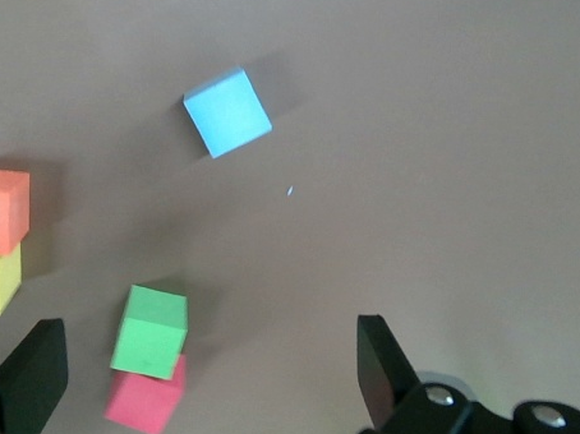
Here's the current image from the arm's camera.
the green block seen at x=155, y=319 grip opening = 6 cm
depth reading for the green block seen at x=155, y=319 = 49 cm
